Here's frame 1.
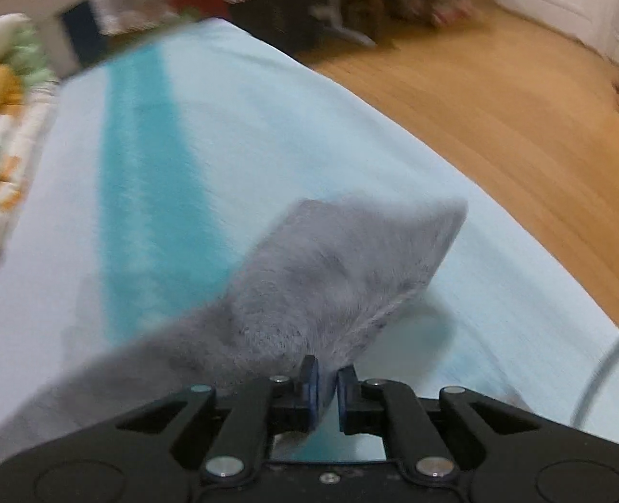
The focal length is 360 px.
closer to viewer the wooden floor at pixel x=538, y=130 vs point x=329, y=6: The wooden floor at pixel x=538, y=130
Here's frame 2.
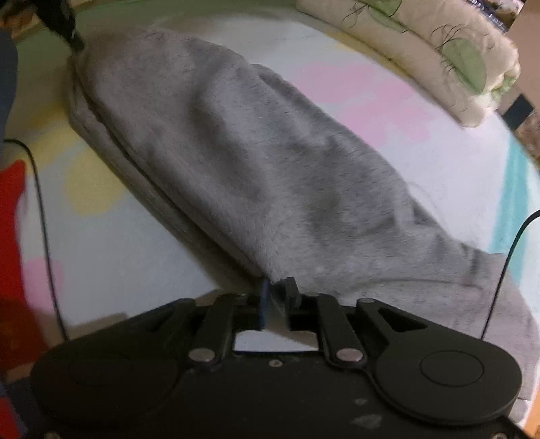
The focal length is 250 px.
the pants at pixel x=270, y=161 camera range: 162 mm
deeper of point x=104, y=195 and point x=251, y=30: Point x=251, y=30
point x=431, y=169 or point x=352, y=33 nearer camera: Point x=431, y=169
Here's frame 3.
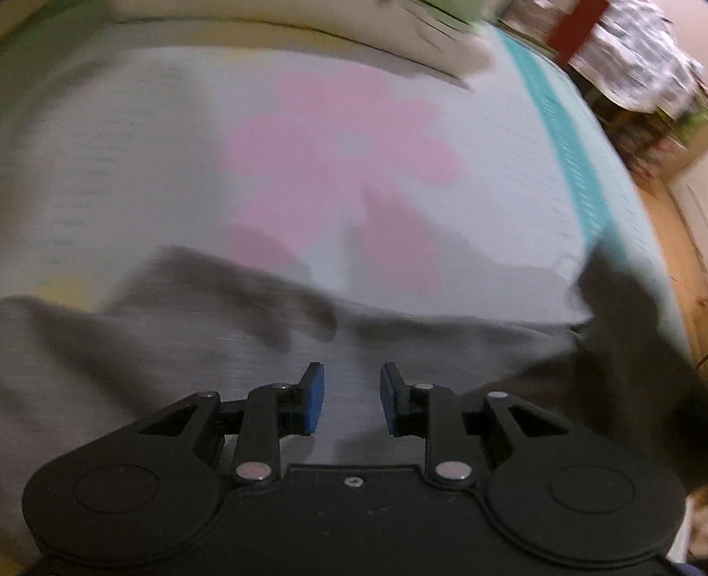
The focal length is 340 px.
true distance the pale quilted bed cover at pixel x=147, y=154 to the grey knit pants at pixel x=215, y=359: 215 mm
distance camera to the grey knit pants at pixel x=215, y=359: 211 mm
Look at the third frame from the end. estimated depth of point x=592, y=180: 692 mm
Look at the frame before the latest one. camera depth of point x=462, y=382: 38 mm
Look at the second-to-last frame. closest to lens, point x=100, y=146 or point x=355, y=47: Point x=100, y=146
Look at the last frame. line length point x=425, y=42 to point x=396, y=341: 437 mm
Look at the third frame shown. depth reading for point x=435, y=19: 367 mm
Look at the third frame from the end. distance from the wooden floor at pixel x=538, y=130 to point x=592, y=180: 226 mm
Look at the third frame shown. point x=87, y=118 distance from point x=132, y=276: 238 mm
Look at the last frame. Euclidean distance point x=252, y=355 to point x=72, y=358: 138 mm
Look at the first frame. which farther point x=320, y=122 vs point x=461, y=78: Point x=461, y=78
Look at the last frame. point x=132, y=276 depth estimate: 219 mm
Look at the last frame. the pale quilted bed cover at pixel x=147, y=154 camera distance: 265 mm
